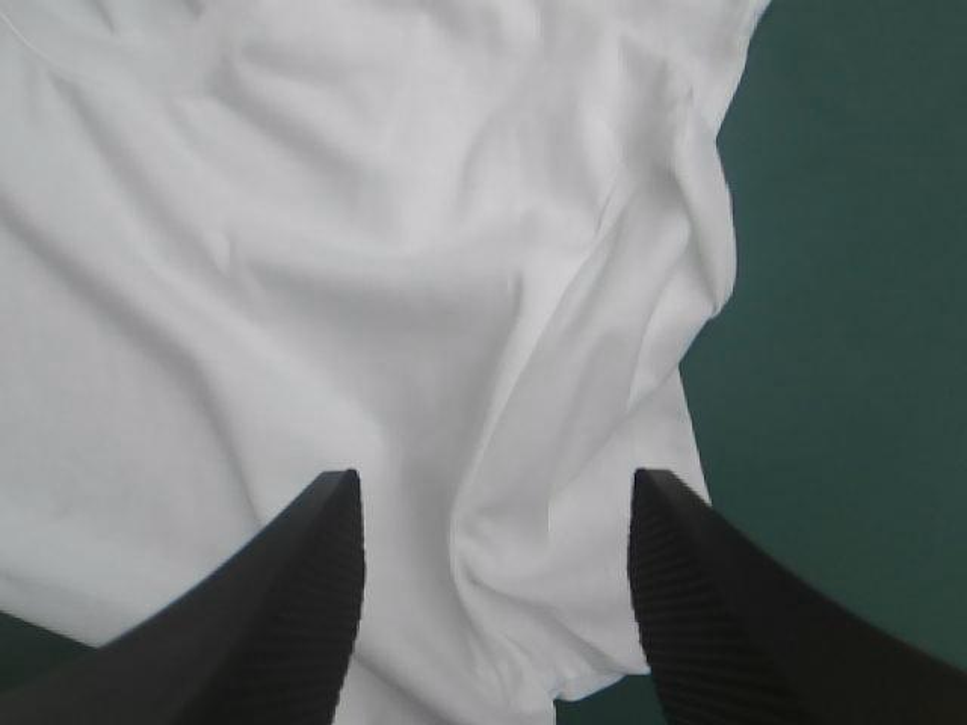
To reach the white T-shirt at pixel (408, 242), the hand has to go left.
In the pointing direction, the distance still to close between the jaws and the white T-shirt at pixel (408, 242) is 0.161 metres.
